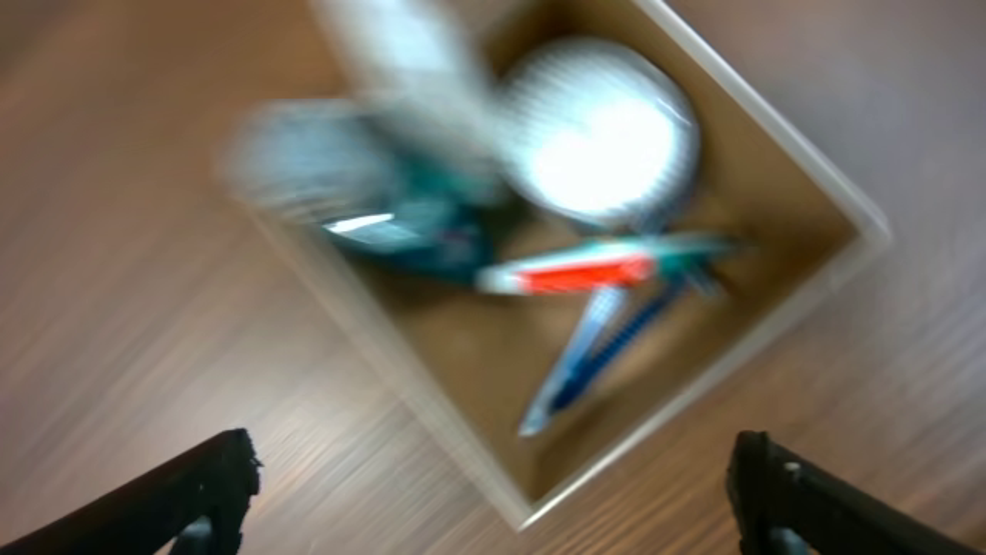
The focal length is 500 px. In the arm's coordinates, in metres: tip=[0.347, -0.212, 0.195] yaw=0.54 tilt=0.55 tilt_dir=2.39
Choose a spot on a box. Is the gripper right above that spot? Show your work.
Box: at (464, 347)
Where the gripper would land: (547, 361)
Error right in the image ≈ -0.048 m
Error up in the image ≈ 0.007 m
Image right, in the arm's axes = (cos(yaw), sin(yaw)) = (cos(0.54), sin(0.54)) = (0.858, 0.514)
Image up, in the arm's axes = (-sin(yaw), cos(yaw)) = (-0.514, 0.858)
Move = error right · image right + error up · image up = -0.048 · (0.858, 0.514) + 0.007 · (-0.514, 0.858) = (-0.045, -0.019) m
Goal = tip + move = (0.347, -0.212) + (-0.045, -0.019) = (0.302, -0.231) m
Distance to move = √((-0.045)² + (-0.019)²) = 0.049 m
Lined up (within 0.02 m)? 0.049 ≥ 0.02, so no
